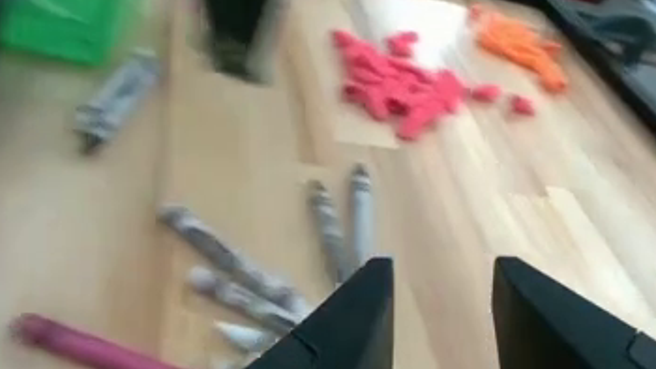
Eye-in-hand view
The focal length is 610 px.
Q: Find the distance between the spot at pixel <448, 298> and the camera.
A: 0.282 meters
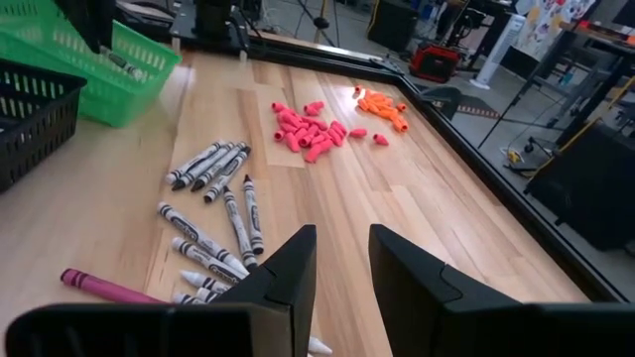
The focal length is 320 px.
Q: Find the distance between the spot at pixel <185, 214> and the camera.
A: 0.256 meters
